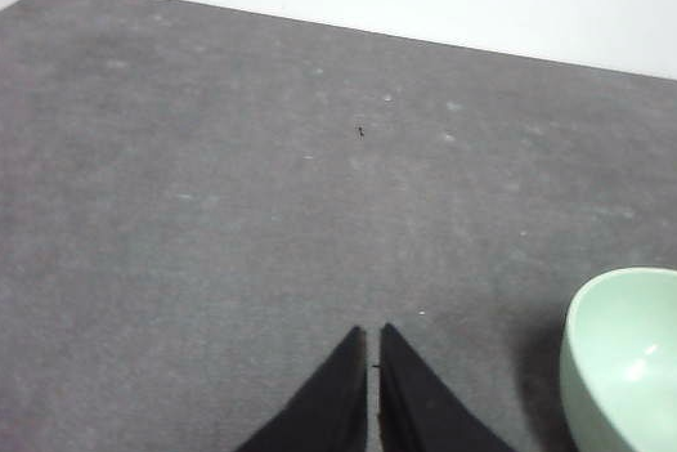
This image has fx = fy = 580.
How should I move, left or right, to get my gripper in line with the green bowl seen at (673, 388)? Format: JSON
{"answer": "right"}
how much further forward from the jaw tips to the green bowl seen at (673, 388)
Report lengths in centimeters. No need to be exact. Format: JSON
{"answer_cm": 13}
